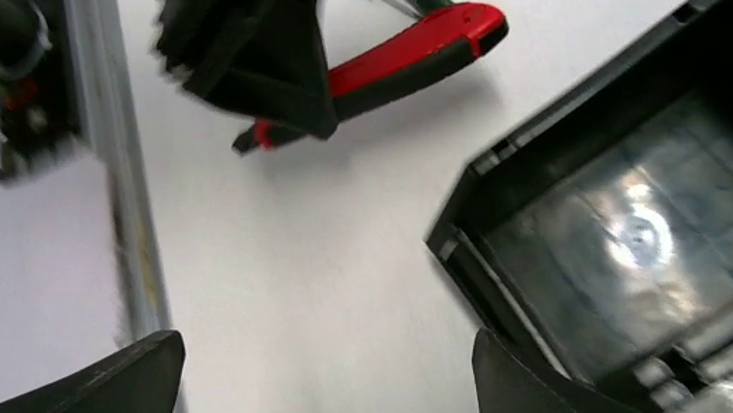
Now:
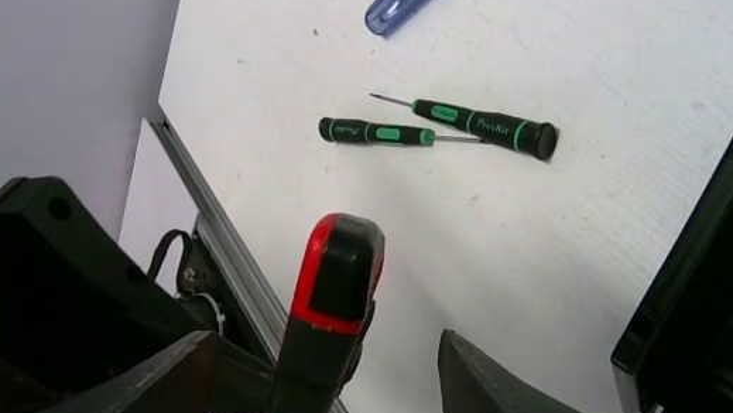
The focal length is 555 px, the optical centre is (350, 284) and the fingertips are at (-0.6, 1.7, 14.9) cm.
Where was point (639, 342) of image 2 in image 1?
[492, 158]
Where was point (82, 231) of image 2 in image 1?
out of view
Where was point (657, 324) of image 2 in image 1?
[510, 149]
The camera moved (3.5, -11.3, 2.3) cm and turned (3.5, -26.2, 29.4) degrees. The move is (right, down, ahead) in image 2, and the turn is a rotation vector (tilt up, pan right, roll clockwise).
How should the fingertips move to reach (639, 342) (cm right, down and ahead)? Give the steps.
Match in image 1: (492, 158)
Lens distortion: small
Corrected for the turn = (492, 158) rotated by (-3.5, 26.2, -29.4) degrees = (704, 31)
Parallax in y = 31 − 342 = -311 px
Pixels from centre = 31 − 284 = -253 px
Depth = (focal length × move down − pixels from centre × move ahead) / parallax = (555 × (-11.3) − (-253) × 2.3) / (-311) = (-6271.5 − (-581.9)) / (-311) = -5689.6 / (-311) = 18.3 cm
Right of the camera = (x − centre x) × depth / focal length = (639 − 350) × 18.3 / 555 = 9.5 cm
Down from the camera = (y − centre y) × depth / focal length = (342 − 284) × 18.3 / 555 = 1.9 cm
From the fingertips = (right, down, depth) − fingertips = (9.5, 1.9, 18.3) − (-0.6, 1.7, 14.9) = (10.1, 0.2, 3.4) cm
Between the fingers? no
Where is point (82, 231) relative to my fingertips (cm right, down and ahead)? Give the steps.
Match in image 1: out of view, so can't triangulate
Estimated depth ≈ 17.8 cm
Right of the camera = (x − centre x) × depth / focal length = (82 − 350) × 17.8 / 555 = -8.6 cm
Down from the camera = (y − centre y) × depth / focal length = (231 − 284) × 17.8 / 555 = -1.7 cm
From the fingertips = (right, down, depth) − fingertips = (-8.6, -1.7, 17.8) − (-0.6, 1.7, 14.9) = (-8.0, -3.4, 2.9) cm
Between the fingers? no
